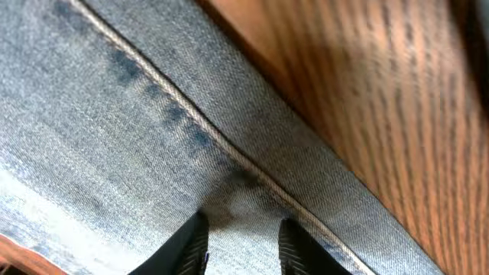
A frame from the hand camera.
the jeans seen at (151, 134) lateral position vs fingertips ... Left: 2.8 cm
